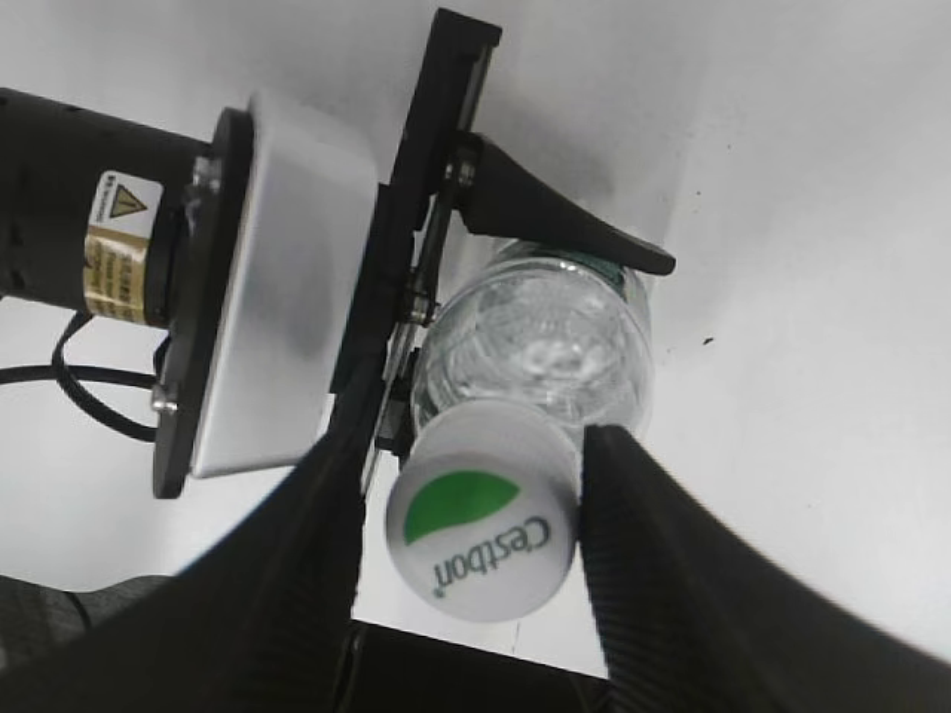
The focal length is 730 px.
Gripper-to-bottle at x=550, y=334 alignment offset, please. (Unit: inches) Reply in plain English.
Shift it 0.8 in to the right and 0.1 in up.

find the forward offset of the bottle at x=550, y=334 from the fingertips along the approach axis
(Unit: inches) Reply in plain English.
2.1 in in the pointing direction.

What's the fingertip-to-target distance if the target is the cap at x=479, y=532, in inches? Reply in plain English.
Around 0.5 in to the cap at x=479, y=532.

